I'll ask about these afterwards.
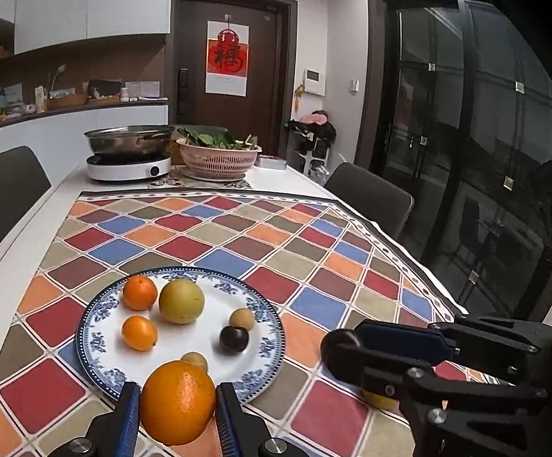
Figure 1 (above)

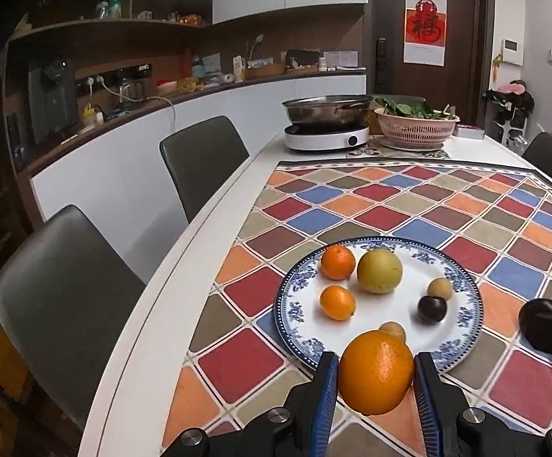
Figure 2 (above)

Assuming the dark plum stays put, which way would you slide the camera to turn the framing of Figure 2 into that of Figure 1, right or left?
right
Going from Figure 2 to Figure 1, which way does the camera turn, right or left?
right
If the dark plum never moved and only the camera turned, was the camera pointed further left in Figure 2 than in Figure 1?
yes
